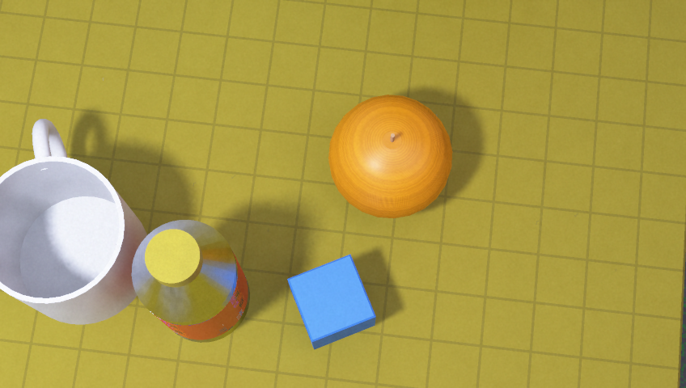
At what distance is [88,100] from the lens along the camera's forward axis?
79.3 cm

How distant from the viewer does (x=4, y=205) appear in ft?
2.328

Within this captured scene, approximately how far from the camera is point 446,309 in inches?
29.74

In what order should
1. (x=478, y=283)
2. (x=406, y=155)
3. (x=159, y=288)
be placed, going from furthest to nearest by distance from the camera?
(x=478, y=283)
(x=406, y=155)
(x=159, y=288)

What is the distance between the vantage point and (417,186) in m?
0.713

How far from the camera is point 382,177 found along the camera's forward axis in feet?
2.321

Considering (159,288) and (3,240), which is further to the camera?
(3,240)

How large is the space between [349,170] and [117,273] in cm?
15.4

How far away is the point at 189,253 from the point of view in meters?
0.624

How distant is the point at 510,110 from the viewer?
2.588ft

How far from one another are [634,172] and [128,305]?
13.77 inches

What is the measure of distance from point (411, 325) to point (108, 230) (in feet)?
0.689

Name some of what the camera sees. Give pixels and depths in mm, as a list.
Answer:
- bottle [191,280]: 631 mm
- mug [65,235]: 765 mm

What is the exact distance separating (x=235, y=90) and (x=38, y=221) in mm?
159

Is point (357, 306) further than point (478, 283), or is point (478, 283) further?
point (478, 283)

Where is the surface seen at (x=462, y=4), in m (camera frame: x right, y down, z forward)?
(0.084, -0.133, 0.808)

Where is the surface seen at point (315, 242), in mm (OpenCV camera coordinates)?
(-18, 32, 767)

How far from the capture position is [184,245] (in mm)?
625
